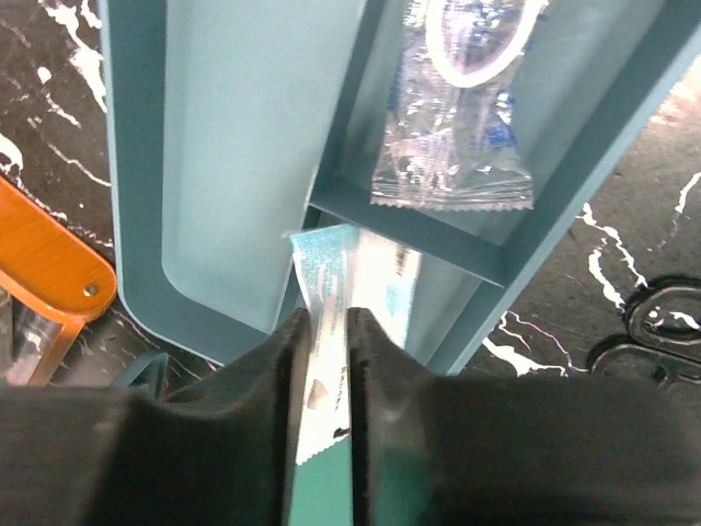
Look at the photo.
Which side of the fingers is the tray at [246, 104] on, and how far over (centimetres)?

left by 3.0

Which side of the fingers is the scissors at [670, 353] on, and how far over (centimetres)?

right by 13.4

How far in the gripper's pointing direction does the tray at [246, 104] lie beyond the fingertips (centimetres)?

6.9

